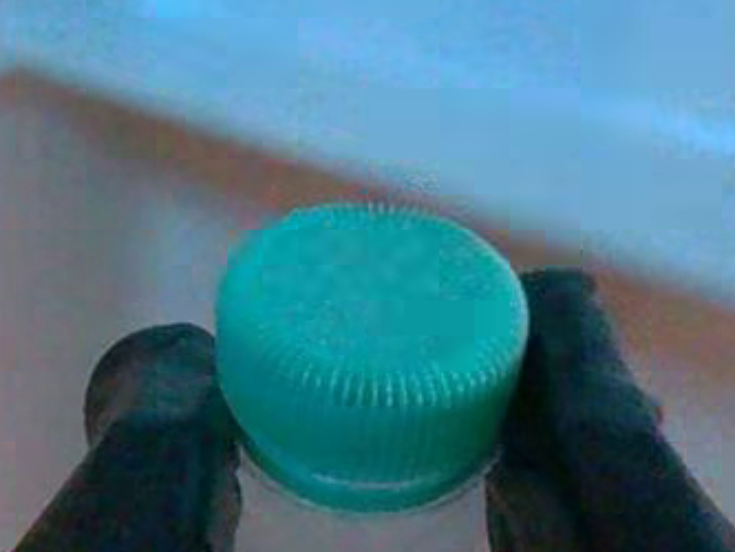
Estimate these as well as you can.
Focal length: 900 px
**What's the 3D distance pixel (x=195, y=246) to pixel (x=566, y=294)? (in millimeters) Answer in a sentence.**
That's roughly 235mm.

**What's the 3D distance pixel (x=402, y=327) to the teal screw cap at (x=369, y=352)? (in millimeters) Answer in a sentence.**
That's roughly 5mm.

**What's the 3D distance pixel (x=513, y=374) to pixel (x=327, y=232)? (in millimeters) Answer in a sentence.**
That's roughly 23mm.

